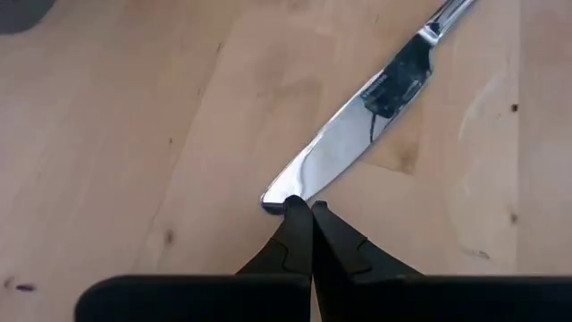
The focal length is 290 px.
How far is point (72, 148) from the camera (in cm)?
10.4
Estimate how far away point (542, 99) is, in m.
0.136
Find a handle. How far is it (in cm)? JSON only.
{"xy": [448, 14], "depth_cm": 14.0}
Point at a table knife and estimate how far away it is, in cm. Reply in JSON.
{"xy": [372, 110], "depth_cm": 12.1}
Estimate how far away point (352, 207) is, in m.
0.110
